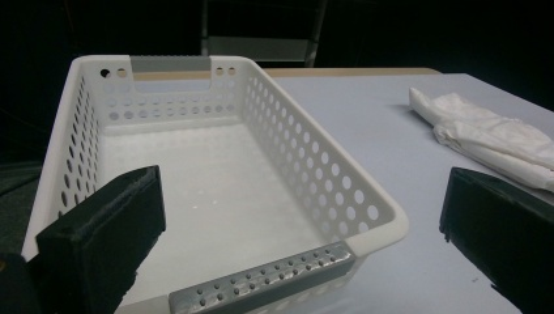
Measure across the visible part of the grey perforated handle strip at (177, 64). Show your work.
Actual span ≈ 7.6 cm
Endpoints: (132, 64), (209, 64)
Apparent span = 209 - 132 = 77 px
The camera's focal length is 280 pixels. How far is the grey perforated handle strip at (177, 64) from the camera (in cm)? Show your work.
Distance = focal length × actual span / apparent span = 280 × 7.6 / 77 = 27.6 cm
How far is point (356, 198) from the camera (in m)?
0.187
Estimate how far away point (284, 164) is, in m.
0.268
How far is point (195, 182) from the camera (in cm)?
26.2
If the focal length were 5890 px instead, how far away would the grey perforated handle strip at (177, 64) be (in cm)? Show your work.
Distance = focal length × actual span / apparent span = 5890 × 7.6 / 77 = 581.4 cm
